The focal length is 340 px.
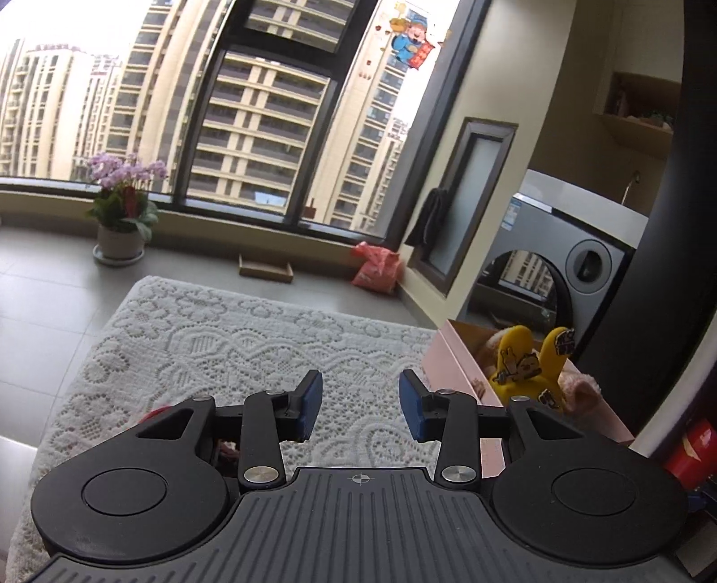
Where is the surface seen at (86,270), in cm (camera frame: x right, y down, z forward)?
(-123.1, -10.7, 114.1)

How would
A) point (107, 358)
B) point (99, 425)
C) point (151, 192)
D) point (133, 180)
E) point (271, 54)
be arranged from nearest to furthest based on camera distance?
point (99, 425) → point (107, 358) → point (133, 180) → point (271, 54) → point (151, 192)

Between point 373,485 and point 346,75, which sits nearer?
point 373,485

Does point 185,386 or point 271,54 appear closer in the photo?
point 185,386

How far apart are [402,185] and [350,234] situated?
1.515ft

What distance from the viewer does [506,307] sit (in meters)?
1.216

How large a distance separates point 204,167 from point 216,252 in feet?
1.589

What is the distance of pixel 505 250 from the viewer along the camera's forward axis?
1.317 metres

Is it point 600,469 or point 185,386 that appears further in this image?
point 185,386

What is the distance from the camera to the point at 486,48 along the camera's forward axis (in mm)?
1529

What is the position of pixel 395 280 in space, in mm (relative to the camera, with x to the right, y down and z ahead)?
(222, -86, 2071)

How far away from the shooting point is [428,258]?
1930mm

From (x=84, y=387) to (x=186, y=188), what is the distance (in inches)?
67.95

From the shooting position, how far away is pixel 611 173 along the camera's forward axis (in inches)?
55.37

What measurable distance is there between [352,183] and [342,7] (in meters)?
1.109

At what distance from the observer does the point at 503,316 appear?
122.0cm

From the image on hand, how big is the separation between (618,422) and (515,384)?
179mm

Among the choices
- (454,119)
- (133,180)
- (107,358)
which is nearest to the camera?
(107,358)

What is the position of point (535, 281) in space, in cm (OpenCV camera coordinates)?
(62.8, -4.5, 107.7)

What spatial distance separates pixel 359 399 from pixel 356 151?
6.007 ft

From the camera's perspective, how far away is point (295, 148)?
68.52 inches

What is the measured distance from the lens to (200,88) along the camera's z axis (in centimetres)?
134.8

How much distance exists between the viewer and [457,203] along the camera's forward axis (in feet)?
5.756
